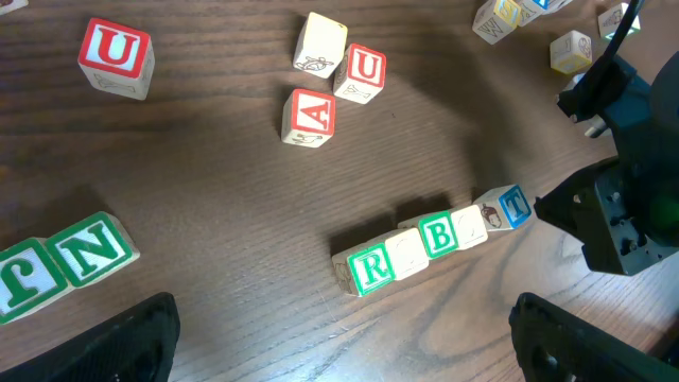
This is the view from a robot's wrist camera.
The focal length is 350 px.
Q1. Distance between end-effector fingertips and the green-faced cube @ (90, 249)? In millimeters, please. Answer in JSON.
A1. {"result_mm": 149}

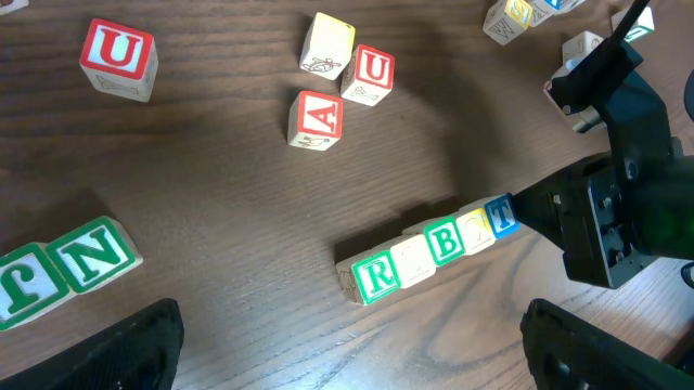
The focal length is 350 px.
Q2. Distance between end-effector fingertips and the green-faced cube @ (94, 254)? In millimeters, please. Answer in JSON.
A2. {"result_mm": 148}

